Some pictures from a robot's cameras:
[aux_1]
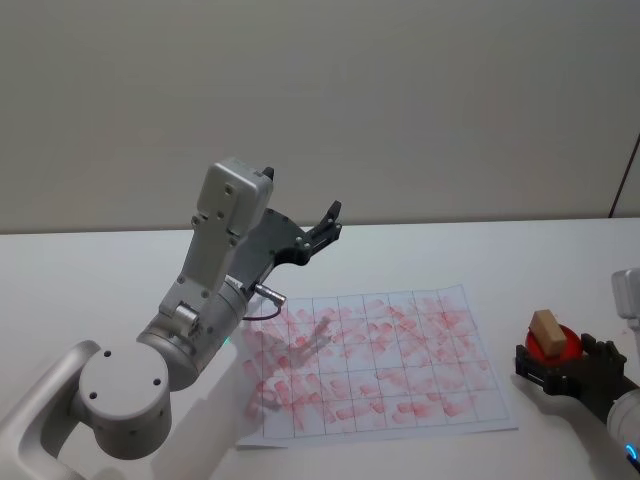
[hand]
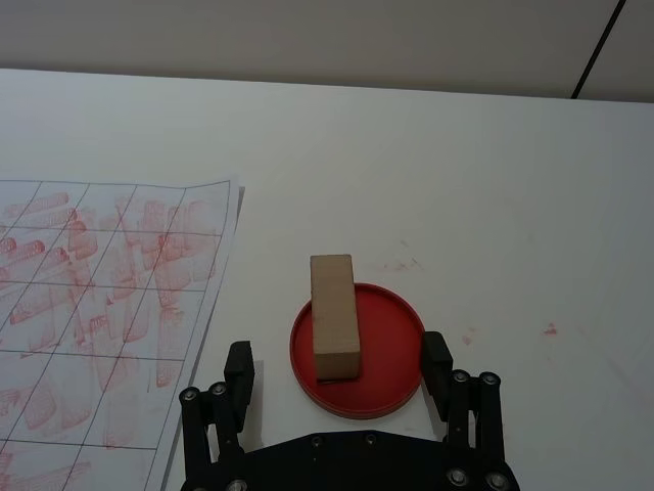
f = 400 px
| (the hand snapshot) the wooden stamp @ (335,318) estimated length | 5.7 cm. |
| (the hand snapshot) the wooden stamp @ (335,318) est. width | 1.9 cm. |
